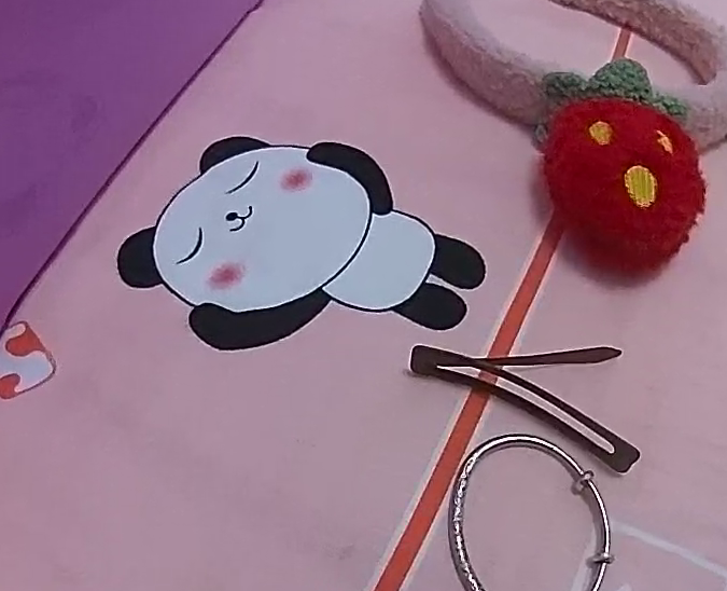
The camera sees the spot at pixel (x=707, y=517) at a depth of 0.165 m.
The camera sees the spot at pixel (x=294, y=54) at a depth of 0.297 m.
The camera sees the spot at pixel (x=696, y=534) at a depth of 0.162 m.
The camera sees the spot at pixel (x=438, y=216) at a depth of 0.229 m.
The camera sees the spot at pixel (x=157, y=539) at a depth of 0.164 m.
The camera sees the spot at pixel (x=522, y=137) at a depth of 0.255 m.
